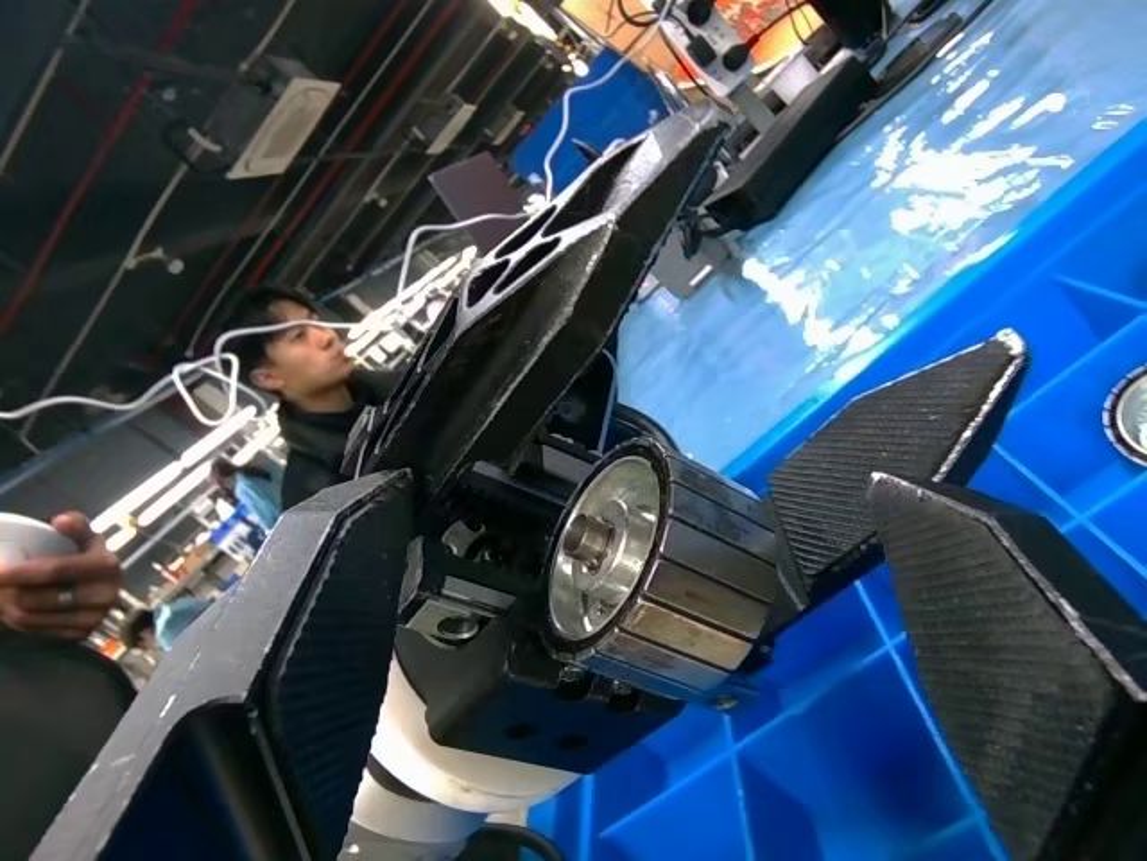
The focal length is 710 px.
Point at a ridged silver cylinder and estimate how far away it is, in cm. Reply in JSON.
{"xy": [664, 573], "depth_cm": 9.8}
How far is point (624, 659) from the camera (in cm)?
10.3
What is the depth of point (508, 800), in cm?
13.8
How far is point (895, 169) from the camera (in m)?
0.544
